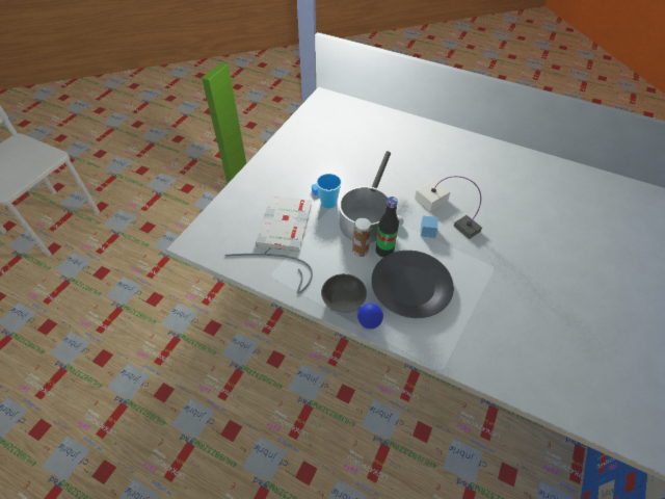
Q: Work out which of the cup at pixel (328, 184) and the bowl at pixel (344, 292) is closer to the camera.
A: The bowl.
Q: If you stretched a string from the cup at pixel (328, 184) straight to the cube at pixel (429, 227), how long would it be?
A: Approximately 0.38 metres.
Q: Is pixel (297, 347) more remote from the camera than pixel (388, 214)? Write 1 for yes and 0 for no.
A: 1
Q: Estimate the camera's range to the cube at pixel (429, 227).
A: Approximately 1.45 metres.
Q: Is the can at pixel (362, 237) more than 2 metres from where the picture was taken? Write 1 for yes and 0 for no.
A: 0
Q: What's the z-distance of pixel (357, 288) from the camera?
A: Approximately 1.34 metres.
